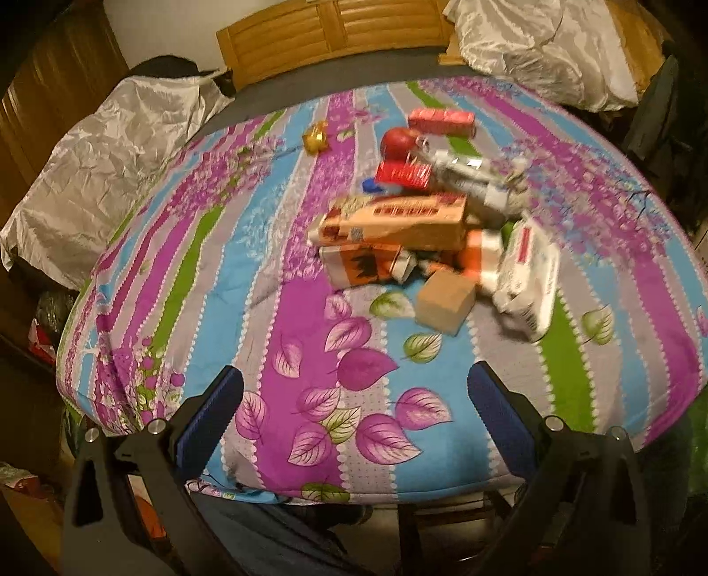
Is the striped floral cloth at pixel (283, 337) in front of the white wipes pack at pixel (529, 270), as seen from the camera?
No.
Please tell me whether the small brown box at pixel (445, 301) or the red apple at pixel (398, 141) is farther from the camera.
The red apple.
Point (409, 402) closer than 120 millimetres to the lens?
No.
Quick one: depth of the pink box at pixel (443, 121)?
428 millimetres.
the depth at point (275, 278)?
308 millimetres.
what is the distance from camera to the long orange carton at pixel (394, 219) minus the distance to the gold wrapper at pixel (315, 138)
-232 millimetres.
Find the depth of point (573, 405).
161 millimetres.
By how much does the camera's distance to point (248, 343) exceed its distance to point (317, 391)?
47 millimetres.
